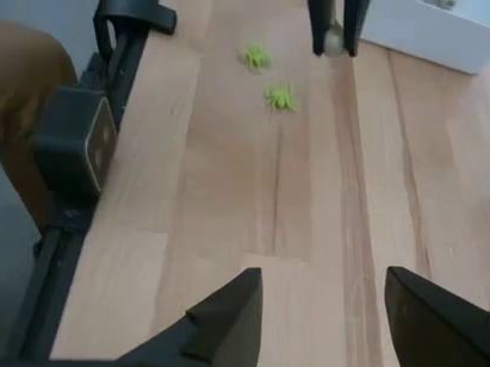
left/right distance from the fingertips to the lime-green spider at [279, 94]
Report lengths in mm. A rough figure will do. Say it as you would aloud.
left by thirteen millimetres

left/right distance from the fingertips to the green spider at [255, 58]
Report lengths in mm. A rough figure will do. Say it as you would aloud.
left by thirty-four millimetres

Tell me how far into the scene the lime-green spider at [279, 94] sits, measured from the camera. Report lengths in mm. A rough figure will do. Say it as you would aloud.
three hundred twenty-six millimetres

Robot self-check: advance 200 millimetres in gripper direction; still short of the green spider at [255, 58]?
yep

